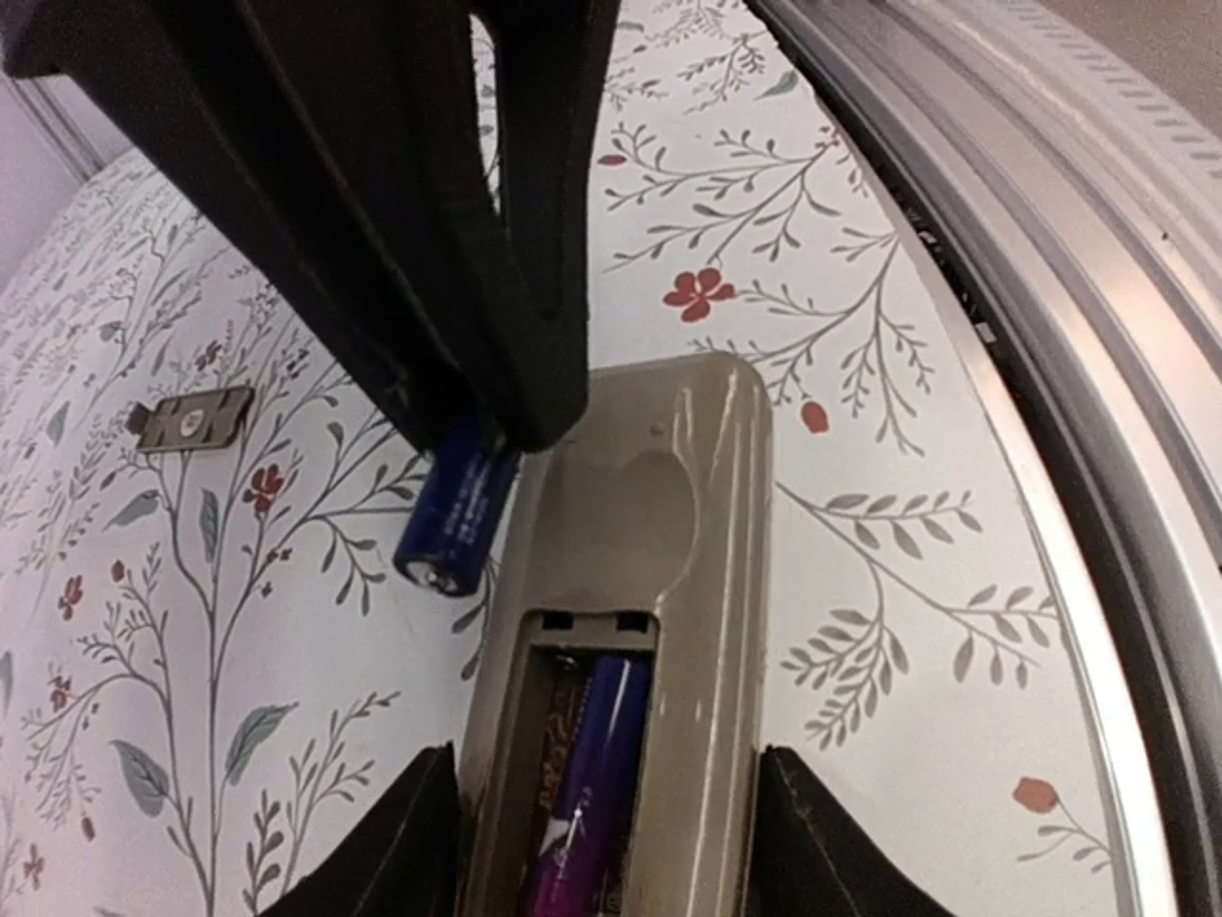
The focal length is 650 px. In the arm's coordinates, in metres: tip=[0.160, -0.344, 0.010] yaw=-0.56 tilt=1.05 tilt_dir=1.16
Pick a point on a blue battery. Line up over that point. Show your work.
Blue battery: at (443, 549)
Going straight down, the gripper lands at: (607, 779)
Gap right in the picture ~ -0.006 m
Gap up in the picture ~ 0.020 m
Picture right, in the arm's axes = (cos(yaw), sin(yaw)) = (cos(-0.56), sin(-0.56)) = (0.847, -0.531)
Picture up, in the arm's axes = (-sin(yaw), cos(yaw)) = (0.531, 0.847)
Move = gap right * picture right + gap up * picture up = -0.006 * (0.847, -0.531) + 0.020 * (0.531, 0.847) = (0.006, 0.020) m
New position = tip + move = (0.160, -0.344) + (0.006, 0.020) = (0.166, -0.324) m
Distance to move = sqrt(0.006**2 + 0.020**2) = 0.021 m
Lined up to begin with (within 0.02 m)? 0.021 >= 0.02, so no
